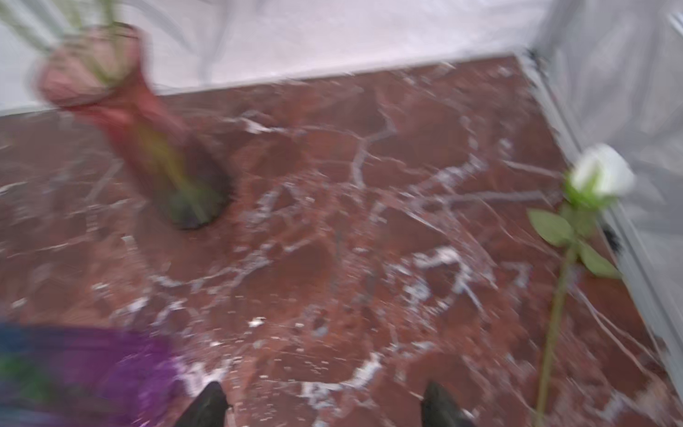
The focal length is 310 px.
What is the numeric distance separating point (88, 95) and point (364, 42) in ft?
1.443

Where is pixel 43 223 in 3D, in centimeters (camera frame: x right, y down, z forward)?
(-45.2, 1.4, 43.7)

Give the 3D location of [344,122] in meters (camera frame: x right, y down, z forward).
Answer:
(0.003, -0.133, 0.489)

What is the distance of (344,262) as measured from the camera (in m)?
0.382

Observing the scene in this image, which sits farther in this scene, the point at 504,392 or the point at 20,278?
the point at 20,278

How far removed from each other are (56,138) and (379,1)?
0.597 meters

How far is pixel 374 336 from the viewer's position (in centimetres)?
34.1

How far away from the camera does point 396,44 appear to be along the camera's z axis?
22.01 inches

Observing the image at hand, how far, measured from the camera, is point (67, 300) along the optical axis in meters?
0.378

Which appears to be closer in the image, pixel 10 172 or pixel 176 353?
pixel 176 353

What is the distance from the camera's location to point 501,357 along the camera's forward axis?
1.066 feet

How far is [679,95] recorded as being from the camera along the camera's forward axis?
0.376 meters

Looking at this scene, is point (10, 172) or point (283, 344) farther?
point (10, 172)

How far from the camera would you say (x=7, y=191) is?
1.543 feet

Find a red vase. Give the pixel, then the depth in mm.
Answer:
(136, 129), 290 mm

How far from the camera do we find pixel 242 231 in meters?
0.411

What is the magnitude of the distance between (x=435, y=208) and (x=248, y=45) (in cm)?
41.5

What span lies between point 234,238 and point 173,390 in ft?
0.570
